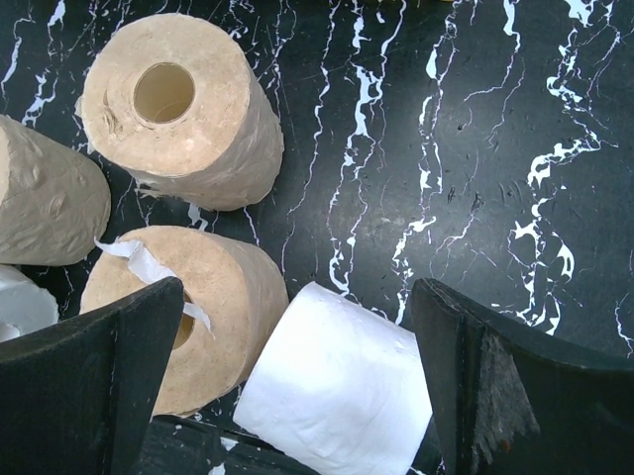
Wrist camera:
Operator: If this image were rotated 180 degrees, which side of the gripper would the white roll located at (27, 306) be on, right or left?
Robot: Right.
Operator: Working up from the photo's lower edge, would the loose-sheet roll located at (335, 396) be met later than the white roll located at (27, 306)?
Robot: No.
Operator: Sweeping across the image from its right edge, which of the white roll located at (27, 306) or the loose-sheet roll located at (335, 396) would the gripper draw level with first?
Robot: The loose-sheet roll.
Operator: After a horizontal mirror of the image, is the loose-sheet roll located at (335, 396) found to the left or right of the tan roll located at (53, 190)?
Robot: Left.
